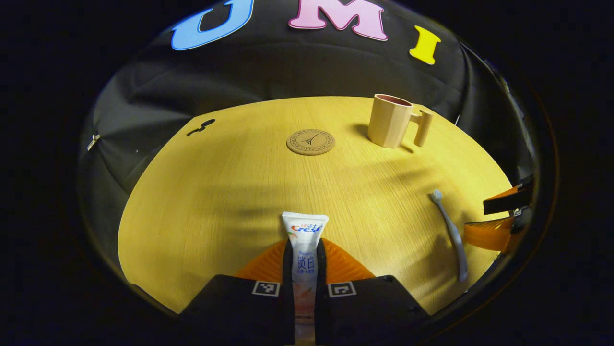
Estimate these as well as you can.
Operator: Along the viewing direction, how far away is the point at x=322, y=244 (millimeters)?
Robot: The camera is 121 millimeters from the point at x=322, y=244.
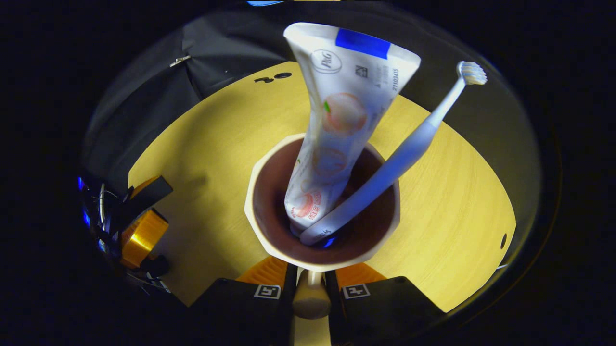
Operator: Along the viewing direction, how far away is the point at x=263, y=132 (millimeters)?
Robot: The camera is 258 millimeters from the point at x=263, y=132.
